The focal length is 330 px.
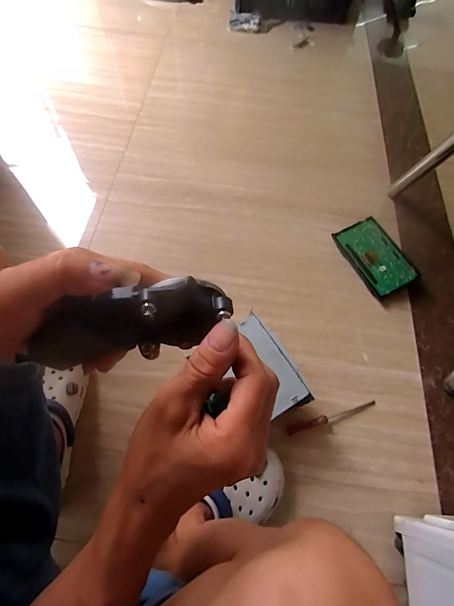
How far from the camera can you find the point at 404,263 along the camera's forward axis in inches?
30.13

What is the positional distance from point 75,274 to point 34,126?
1558 mm

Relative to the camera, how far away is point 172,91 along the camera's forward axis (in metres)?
1.096

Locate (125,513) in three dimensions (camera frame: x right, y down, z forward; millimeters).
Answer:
(-63, 131, 204)

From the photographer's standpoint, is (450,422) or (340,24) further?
(340,24)

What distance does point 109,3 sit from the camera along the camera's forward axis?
54.38 inches

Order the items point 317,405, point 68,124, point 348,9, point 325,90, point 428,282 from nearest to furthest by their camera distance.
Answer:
point 317,405 → point 428,282 → point 68,124 → point 325,90 → point 348,9

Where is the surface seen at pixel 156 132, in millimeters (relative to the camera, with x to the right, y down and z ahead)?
(-212, -513, 986)

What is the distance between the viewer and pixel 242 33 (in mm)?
1269

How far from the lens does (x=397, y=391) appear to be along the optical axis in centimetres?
66.3

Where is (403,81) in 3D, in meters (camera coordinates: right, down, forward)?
(0.606, -0.761, 1.124)

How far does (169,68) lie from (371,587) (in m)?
1.411

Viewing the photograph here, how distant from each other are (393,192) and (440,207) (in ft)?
0.490

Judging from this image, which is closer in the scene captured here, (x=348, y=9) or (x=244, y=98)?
(x=244, y=98)

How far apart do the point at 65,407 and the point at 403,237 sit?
0.879 metres

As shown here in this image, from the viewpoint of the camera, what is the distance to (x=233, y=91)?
1143 millimetres

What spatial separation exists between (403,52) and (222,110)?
93.2cm

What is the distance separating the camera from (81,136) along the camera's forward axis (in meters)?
1.003

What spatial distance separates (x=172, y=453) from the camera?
0.615ft

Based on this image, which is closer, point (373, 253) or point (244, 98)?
point (373, 253)

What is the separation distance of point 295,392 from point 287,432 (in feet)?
0.372

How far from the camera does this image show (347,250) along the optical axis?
2.664 feet

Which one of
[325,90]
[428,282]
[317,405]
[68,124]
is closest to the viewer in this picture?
[317,405]
